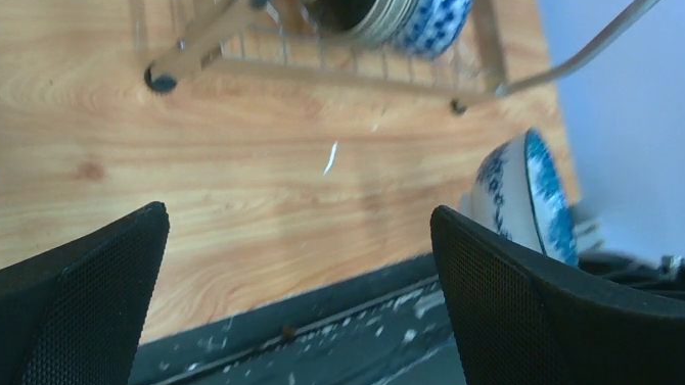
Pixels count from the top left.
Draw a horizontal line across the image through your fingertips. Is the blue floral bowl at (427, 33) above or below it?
above

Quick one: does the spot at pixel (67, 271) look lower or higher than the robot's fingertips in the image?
lower

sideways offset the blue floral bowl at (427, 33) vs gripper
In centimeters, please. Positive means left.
-10.1

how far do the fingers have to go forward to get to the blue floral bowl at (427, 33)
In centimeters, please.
22.7

